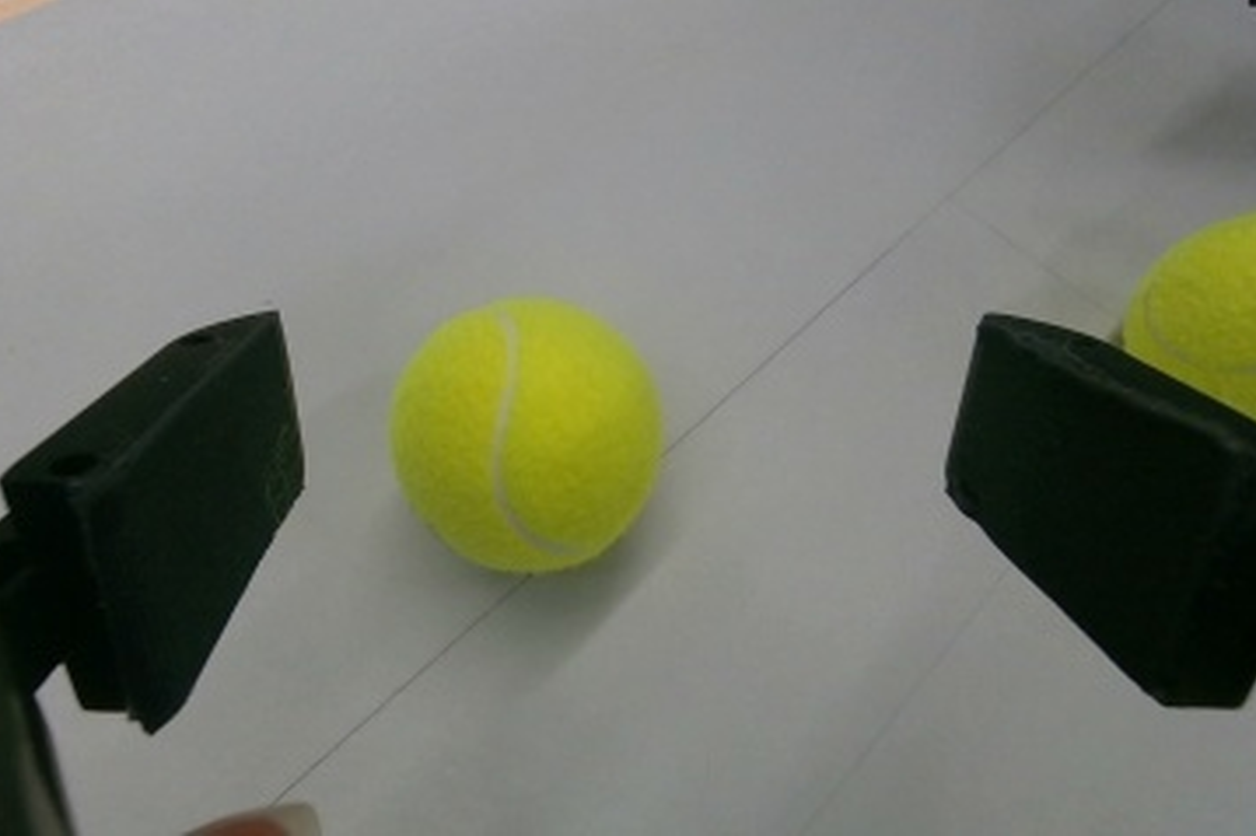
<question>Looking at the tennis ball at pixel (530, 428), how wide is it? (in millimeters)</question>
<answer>63 mm.</answer>
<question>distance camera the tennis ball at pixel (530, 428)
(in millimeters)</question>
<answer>160 mm.</answer>
